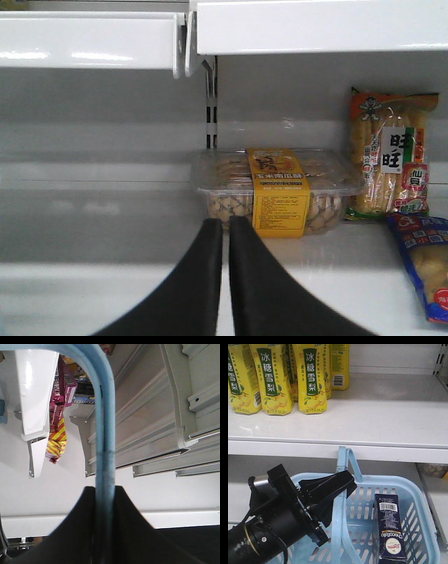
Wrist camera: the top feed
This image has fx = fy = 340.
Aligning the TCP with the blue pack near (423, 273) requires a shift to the right.
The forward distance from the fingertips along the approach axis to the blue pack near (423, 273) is 22.0 cm.
